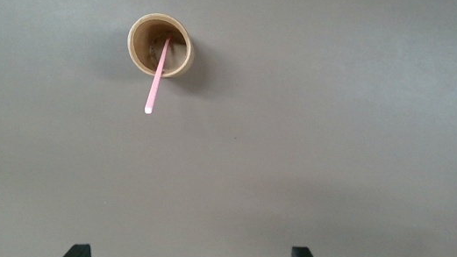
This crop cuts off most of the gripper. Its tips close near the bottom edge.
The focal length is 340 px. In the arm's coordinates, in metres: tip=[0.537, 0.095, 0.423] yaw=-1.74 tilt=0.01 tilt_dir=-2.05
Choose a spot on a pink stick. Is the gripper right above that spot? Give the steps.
Pink stick: at (151, 103)
Spot straight below the gripper: (205, 136)
Error right in the image ~ -0.057 m
Error up in the image ~ 0.065 m
Image right, in the arm's axes = (cos(yaw), sin(yaw)) = (cos(-1.74), sin(-1.74)) = (-0.168, -0.986)
Image up, in the arm's axes = (-sin(yaw), cos(yaw)) = (0.986, -0.168)
Move = error right * image right + error up * image up = -0.057 * (-0.168, -0.986) + 0.065 * (0.986, -0.168) = (0.074, 0.045) m
Goal = tip + move = (0.537, 0.095) + (0.074, 0.045) = (0.611, 0.140) m
Length of the move = sqrt(0.074**2 + 0.045**2) = 0.087 m
Lined up (within 0.02 m)? 0.087 >= 0.02, so no
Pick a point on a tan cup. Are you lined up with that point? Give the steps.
Tan cup: at (149, 32)
Spot straight below the gripper: (205, 136)
Error right in the image ~ -0.077 m
Error up in the image ~ 0.162 m
Image right, in the arm's axes = (cos(yaw), sin(yaw)) = (cos(-1.74), sin(-1.74)) = (-0.168, -0.986)
Image up, in the arm's axes = (-sin(yaw), cos(yaw)) = (0.986, -0.168)
Move = error right * image right + error up * image up = -0.077 * (-0.168, -0.986) + 0.162 * (0.986, -0.168) = (0.173, 0.049) m
Goal = tip + move = (0.537, 0.095) + (0.173, 0.049) = (0.710, 0.144) m
Length of the move = sqrt(0.173**2 + 0.049**2) = 0.180 m
Lined up (within 0.02 m)? 0.180 >= 0.02, so no
